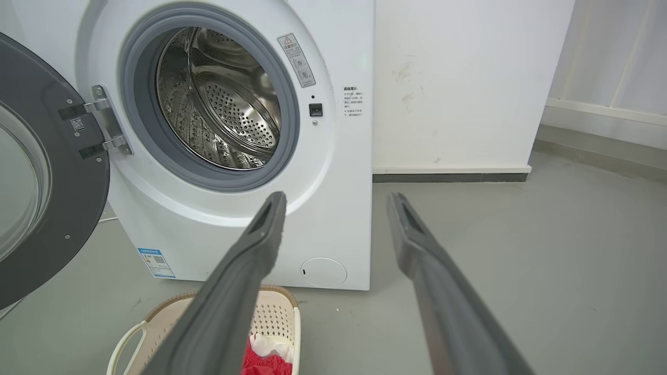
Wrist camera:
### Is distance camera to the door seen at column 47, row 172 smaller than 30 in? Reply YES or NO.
YES

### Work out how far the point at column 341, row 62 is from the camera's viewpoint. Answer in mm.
385 mm or so.

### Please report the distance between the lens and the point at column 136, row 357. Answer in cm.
Roughly 43.8 cm.

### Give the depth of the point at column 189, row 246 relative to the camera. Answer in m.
I'd say 0.634 m.

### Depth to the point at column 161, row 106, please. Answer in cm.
54.2 cm.

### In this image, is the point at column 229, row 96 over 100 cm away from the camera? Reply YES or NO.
NO

